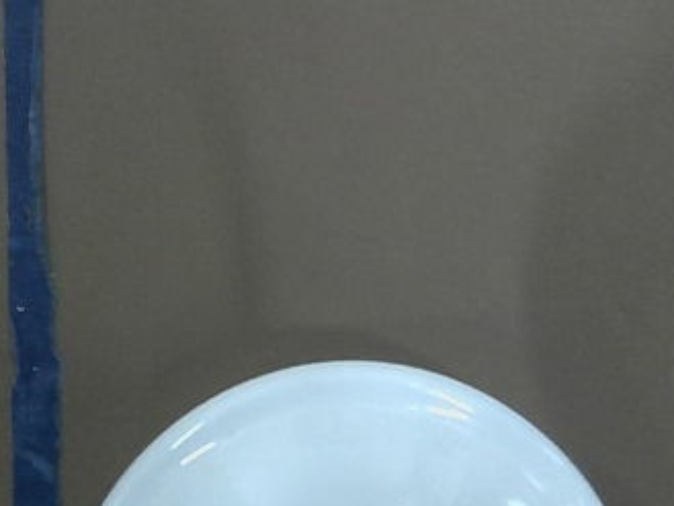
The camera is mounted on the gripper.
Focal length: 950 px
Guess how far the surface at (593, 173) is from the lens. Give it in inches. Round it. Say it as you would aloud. eight inches
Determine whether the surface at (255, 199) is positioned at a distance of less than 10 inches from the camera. yes
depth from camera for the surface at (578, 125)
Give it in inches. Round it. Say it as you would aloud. eight inches
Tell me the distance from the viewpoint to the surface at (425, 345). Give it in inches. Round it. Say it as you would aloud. eight inches
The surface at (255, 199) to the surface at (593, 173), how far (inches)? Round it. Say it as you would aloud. three inches
